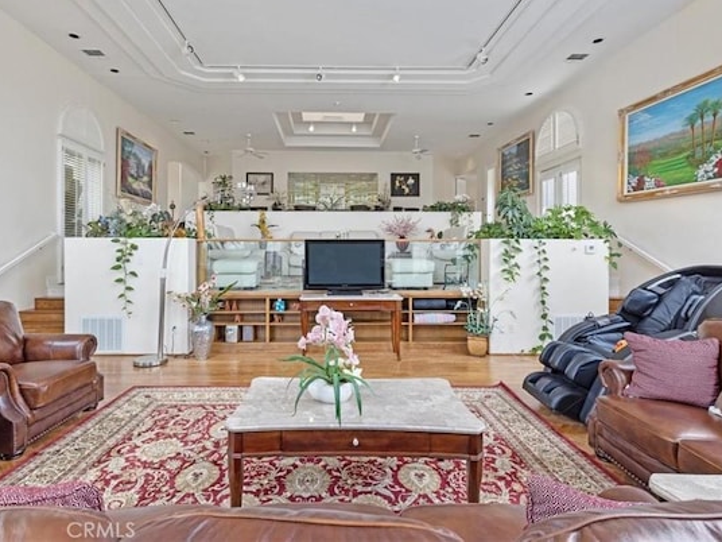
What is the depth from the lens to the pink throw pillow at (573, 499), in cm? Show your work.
Edge pixels: (527, 520), (629, 502)
True size parallel to the image plane ≈ 19.0 cm
Size in pixels = sqrt((629 - 527)^2 + (520 - 502)^2) = 104 px
Focal length ≈ 450 px
Depth = focal length * true size / size in pixels = 450 * 19.0 / 104 = 82.2 cm
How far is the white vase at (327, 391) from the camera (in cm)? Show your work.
Edge pixels: (307, 389), (353, 395)
True size parallel to the image plane ≈ 23.3 cm
Size in pixels = sqrt((353 - 307)^2 + (395 - 389)^2) = 46 px
Depth = focal length * true size / size in pixels = 450 * 23.3 / 46 = 227.9 cm
